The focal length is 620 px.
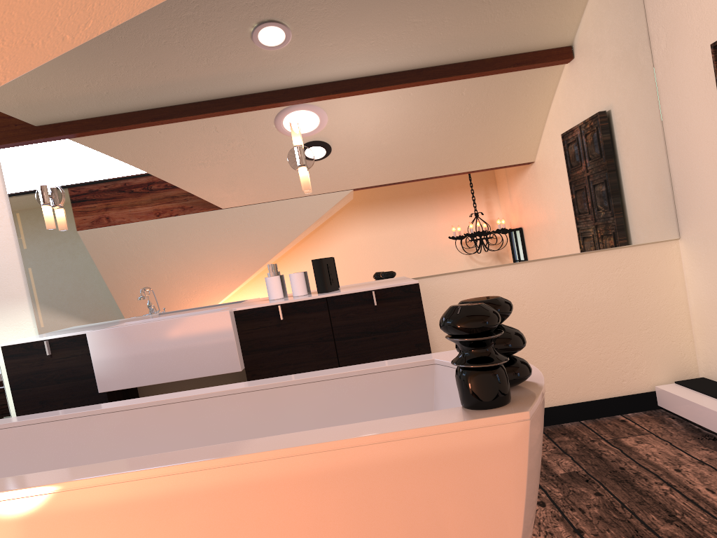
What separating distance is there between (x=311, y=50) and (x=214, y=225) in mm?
985

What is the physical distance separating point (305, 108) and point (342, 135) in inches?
8.9

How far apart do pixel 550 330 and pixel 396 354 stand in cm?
88

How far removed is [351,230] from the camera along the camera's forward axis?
121 inches

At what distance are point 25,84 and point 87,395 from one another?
5.11 ft

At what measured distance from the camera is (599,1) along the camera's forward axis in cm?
306

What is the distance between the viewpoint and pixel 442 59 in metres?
3.06

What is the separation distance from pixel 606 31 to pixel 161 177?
90.9 inches

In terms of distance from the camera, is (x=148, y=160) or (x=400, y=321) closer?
(x=400, y=321)

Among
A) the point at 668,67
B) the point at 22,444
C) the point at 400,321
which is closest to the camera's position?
the point at 22,444

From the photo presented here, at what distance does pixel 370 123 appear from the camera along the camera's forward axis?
3053 millimetres

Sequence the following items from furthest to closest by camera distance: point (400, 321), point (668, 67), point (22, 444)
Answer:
1. point (668, 67)
2. point (400, 321)
3. point (22, 444)

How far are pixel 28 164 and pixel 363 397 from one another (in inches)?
87.4

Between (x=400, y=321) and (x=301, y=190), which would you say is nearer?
(x=400, y=321)

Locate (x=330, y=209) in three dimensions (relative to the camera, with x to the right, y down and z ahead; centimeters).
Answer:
(-14, -41, 306)

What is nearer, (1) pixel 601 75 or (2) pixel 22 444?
(2) pixel 22 444

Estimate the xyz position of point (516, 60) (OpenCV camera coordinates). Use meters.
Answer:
(0.78, -1.15, 3.06)

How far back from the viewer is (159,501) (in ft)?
3.82

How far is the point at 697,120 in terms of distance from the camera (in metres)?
2.78

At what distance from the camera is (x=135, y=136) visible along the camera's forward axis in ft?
9.96

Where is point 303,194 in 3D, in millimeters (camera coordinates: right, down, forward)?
(-271, -489, 3054)

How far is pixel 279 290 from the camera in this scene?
296 cm

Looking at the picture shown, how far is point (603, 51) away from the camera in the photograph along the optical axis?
10.0 ft
